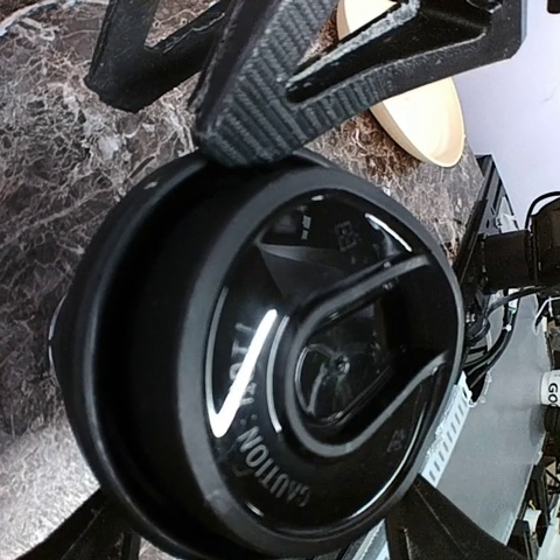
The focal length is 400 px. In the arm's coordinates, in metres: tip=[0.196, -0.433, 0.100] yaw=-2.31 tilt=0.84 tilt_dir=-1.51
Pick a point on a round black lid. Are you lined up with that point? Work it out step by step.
Round black lid: at (287, 373)
Spot straight below the gripper: (263, 493)
Offset right in the picture ~ -0.021 m (measured in the arm's xy plane; from this camera angle, the point appears right of the landing spot)
Offset up in the picture ~ 0.035 m
Picture right, in the arm's axes = (cos(yaw), sin(yaw)) = (cos(-2.31), sin(-2.31)) = (-0.674, -0.739)
Picture up, in the arm's axes = (-sin(yaw), cos(yaw)) = (0.739, -0.674)
Move = offset right * picture right + offset up * picture up = -0.021 * (-0.674, -0.739) + 0.035 * (0.739, -0.674) = (0.040, -0.008) m
Target = tip + move = (0.196, -0.433) + (0.040, -0.008) = (0.236, -0.441) m
Distance to move = sqrt(0.040**2 + (-0.008)**2) = 0.041 m
Lined up (within 0.02 m)? 0.041 >= 0.02, so no
